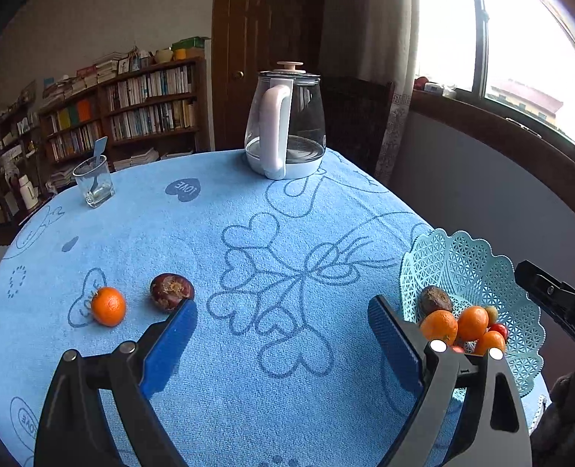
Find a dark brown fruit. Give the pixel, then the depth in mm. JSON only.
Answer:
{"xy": [171, 291], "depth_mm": 186}

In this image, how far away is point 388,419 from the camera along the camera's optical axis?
12.6cm

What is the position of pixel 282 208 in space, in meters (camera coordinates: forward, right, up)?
(0.322, -0.007, 0.034)

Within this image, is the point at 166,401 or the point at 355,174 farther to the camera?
the point at 355,174

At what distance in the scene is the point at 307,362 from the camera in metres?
0.169

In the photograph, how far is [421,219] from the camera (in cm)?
33.4

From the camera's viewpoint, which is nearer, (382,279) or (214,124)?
(382,279)

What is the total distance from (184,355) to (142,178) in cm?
36.5

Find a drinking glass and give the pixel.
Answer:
(94,182)

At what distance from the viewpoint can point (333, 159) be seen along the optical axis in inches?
18.83

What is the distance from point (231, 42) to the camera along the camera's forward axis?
4.053 feet

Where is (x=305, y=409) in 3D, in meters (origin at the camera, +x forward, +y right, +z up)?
(0.138, 0.015, -0.134)

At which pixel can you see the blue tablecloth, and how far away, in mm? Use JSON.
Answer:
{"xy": [247, 362], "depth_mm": 165}

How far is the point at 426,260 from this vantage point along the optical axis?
0.227 m

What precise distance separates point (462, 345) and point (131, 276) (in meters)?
0.367

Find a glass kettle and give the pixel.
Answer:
[285,130]

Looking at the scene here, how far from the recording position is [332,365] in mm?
167

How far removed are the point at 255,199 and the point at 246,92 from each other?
1.590m

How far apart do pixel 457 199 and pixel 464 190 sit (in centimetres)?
5.1

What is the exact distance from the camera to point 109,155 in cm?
138.1

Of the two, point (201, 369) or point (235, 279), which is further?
point (235, 279)
